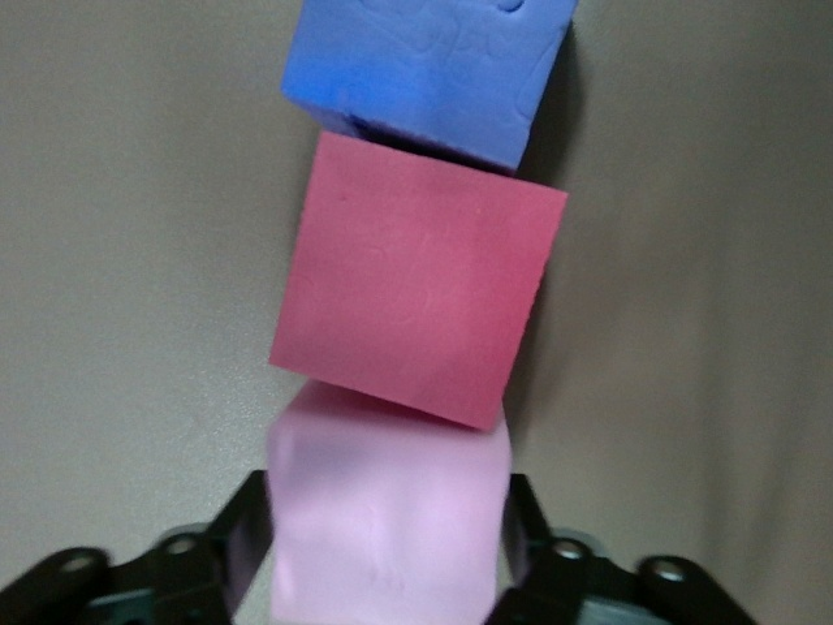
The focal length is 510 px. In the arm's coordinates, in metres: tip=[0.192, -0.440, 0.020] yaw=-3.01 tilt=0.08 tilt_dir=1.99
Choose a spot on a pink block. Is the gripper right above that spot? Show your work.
Pink block: pixel (421, 259)
Going straight down, the gripper lands at: (389, 508)
Gap right in the picture ≈ 0.012 m
Gap up in the picture ≈ 0.081 m
Picture right, in the arm's axes = (cos(yaw), sin(yaw)) = (cos(-3.01), sin(-3.01)) = (-0.991, -0.131)
Picture up, in the arm's axes = (-sin(yaw), cos(yaw)) = (0.131, -0.991)
Move = gap right * picture right + gap up * picture up = 0.012 * (-0.991, -0.131) + 0.081 * (0.131, -0.991) = (-0.001, -0.082) m
Target = tip + move = (0.192, -0.440) + (-0.001, -0.082) = (0.191, -0.522) m
Length of the move = sqrt((-0.001)^2 + (-0.082)^2) = 0.082 m
Lined up (within 0.02 m)? 0.082 >= 0.02, so no
